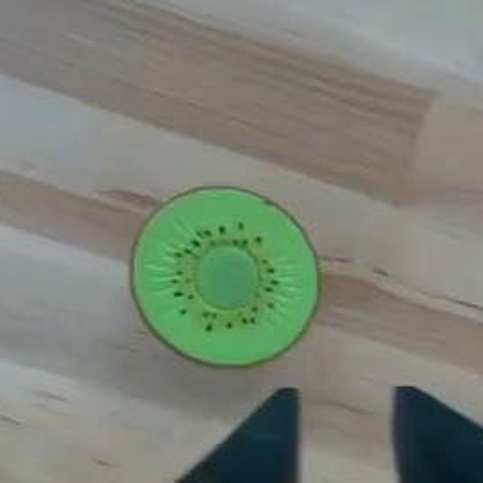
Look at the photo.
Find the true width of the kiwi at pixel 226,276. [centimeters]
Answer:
about 4.9 cm
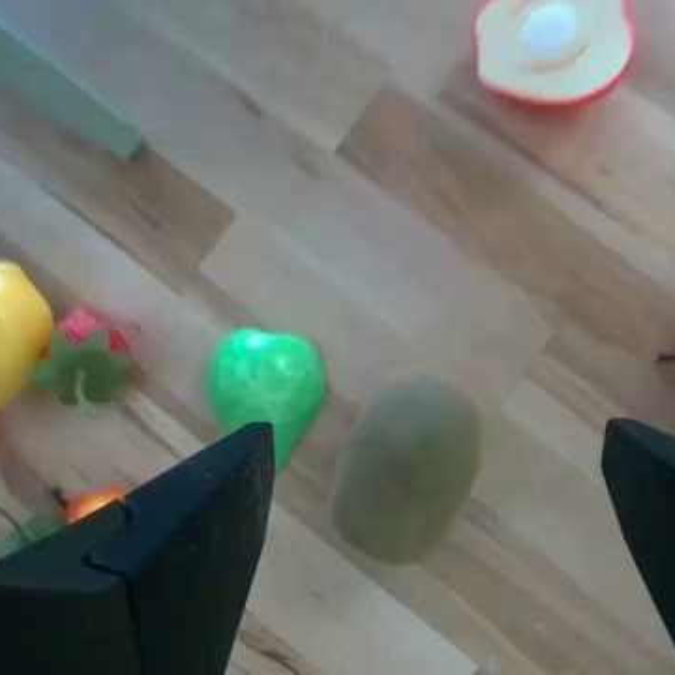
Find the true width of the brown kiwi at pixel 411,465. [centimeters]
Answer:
about 4.6 cm
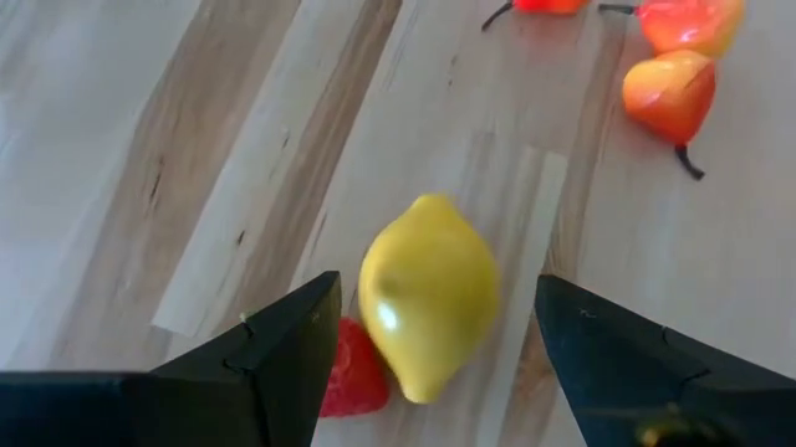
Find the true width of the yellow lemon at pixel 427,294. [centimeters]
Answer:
about 4.4 cm
